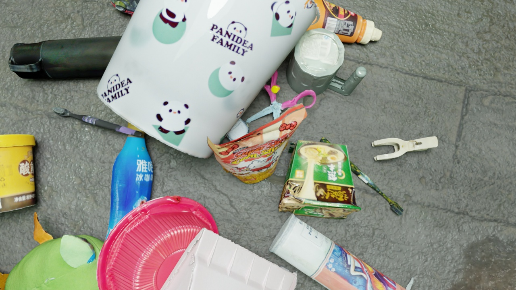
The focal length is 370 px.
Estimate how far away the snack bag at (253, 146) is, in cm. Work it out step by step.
Endpoints: (210, 148), (307, 112)
Real size ≈ 15.0 cm
Apparent size = √((307 − 210)² + (148 − 112)²) = 103 px
Distance = focal length × real size ÷ apparent size = 370 × 15.0 ÷ 103 = 53.9 cm
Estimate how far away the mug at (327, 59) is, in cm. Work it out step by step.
Endpoints: (286, 70), (366, 70)
Real size ≈ 13.3 cm
Apparent size = 366 − 286 = 80 px
Distance = focal length × real size ÷ apparent size = 370 × 13.3 ÷ 80 = 61.5 cm
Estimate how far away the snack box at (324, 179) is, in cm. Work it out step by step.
Endpoints: (278, 208), (360, 208)
Real size ≈ 13.1 cm
Apparent size = 360 − 278 = 82 px
Distance = focal length × real size ÷ apparent size = 370 × 13.1 ÷ 82 = 59.1 cm
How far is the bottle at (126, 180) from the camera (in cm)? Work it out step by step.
Endpoints: (143, 135), (106, 237)
Real size ≈ 17.6 cm
Apparent size = √((143 − 106)² + (237 − 135)²) = 109 px
Distance = focal length × real size ÷ apparent size = 370 × 17.6 ÷ 109 = 59.7 cm
